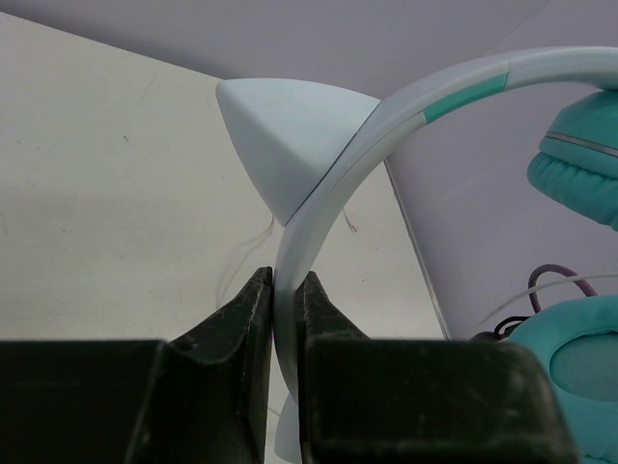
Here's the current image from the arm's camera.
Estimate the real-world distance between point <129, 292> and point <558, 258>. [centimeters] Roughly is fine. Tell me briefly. The real-world distance between point <129, 292> and point <558, 258> is approximately 72 centimeters.
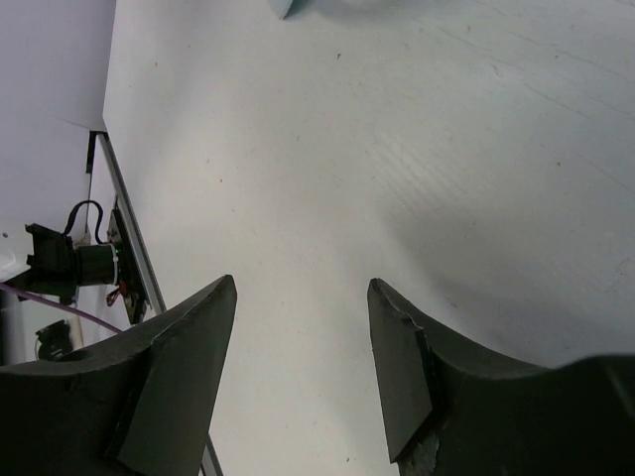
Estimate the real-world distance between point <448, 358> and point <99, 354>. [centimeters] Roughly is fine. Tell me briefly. The real-world distance between point <448, 358> and point <99, 354> is approximately 7 centimeters.
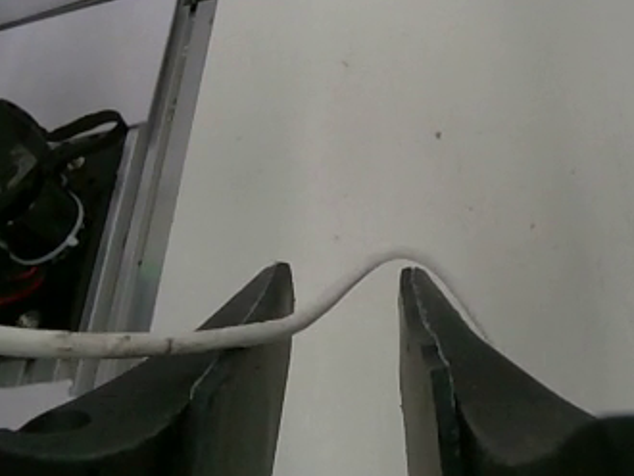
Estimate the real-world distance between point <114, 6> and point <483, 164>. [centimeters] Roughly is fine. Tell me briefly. The real-world distance between point <114, 6> and point <483, 164> is approximately 46 centimeters.
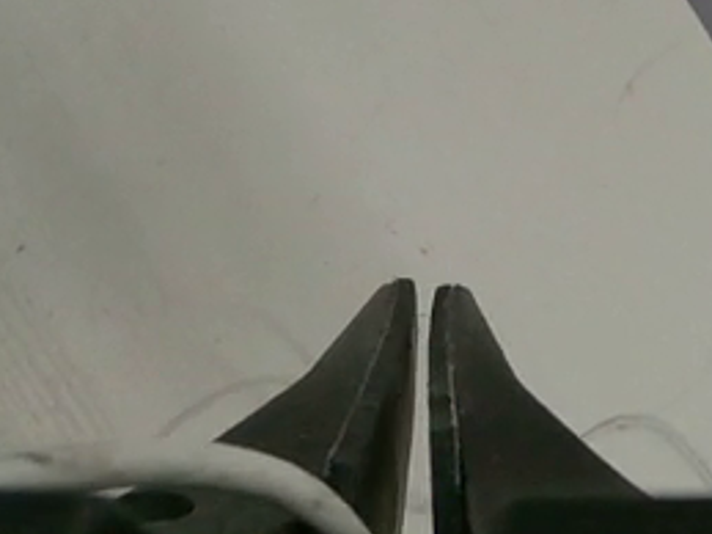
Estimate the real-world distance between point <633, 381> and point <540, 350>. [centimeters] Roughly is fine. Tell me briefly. The real-world distance between point <633, 381> and point <540, 350> is approximately 5 centimeters.
